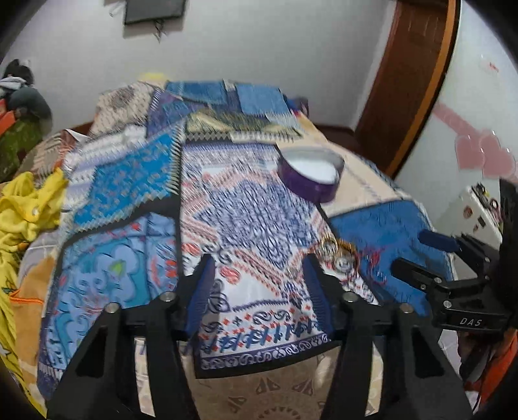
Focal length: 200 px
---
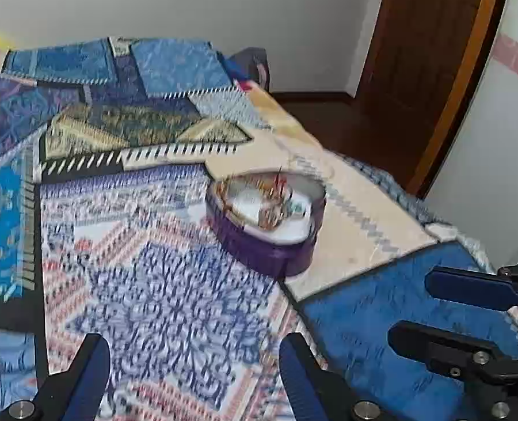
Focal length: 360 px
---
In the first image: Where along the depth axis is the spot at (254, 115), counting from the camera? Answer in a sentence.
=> The depth at the spot at (254, 115) is 26.5 inches.
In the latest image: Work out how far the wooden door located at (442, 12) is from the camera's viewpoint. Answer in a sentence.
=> The estimated depth of the wooden door located at (442, 12) from the camera is 59.7 inches.
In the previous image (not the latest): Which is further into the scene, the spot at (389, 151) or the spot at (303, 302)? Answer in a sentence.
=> Out of the spot at (389, 151) and the spot at (303, 302), the one further from the camera is the spot at (389, 151).
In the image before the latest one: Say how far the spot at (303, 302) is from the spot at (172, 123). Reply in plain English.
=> Straight-line distance, the spot at (303, 302) to the spot at (172, 123): 17.8 inches.
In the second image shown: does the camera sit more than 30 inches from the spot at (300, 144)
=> no
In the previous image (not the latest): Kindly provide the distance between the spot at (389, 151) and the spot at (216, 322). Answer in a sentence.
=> A string stretched from the spot at (389, 151) to the spot at (216, 322) would measure 83.0 inches.
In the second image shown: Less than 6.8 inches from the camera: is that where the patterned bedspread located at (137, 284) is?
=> no
